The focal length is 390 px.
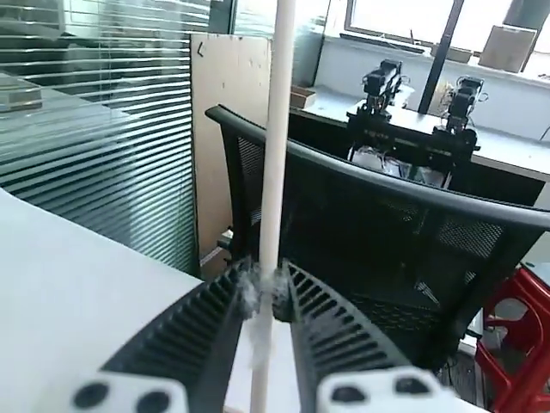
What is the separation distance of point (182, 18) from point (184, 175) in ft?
1.551

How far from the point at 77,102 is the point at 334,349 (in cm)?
101.7

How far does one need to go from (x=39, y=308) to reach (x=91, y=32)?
746 mm

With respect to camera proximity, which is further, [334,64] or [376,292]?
[334,64]

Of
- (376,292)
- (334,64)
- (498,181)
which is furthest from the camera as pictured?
(334,64)

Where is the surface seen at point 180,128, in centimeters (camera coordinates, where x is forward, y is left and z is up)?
(123.3, 33.1, 24.8)

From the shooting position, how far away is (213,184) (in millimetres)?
1255

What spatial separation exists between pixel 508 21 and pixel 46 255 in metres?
1.993

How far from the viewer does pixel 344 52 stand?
199.5cm

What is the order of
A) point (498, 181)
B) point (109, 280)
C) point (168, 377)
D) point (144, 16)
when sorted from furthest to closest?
point (498, 181) → point (144, 16) → point (109, 280) → point (168, 377)

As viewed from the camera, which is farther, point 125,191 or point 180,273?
point 125,191

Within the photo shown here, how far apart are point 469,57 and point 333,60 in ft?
2.115

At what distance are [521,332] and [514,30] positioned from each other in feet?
4.005

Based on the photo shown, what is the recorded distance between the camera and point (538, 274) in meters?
1.282

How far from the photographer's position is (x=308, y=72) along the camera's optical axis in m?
2.009

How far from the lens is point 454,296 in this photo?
2.007 feet

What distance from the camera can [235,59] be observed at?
1.200 m

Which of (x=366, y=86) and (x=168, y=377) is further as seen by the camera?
(x=366, y=86)

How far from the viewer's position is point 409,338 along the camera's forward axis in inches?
27.34

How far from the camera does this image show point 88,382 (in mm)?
75

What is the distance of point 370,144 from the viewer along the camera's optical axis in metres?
1.324

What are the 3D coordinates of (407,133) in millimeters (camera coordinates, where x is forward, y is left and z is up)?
(1204, -384, 226)

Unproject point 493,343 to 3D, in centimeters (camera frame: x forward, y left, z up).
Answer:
(144.4, -77.9, -50.8)
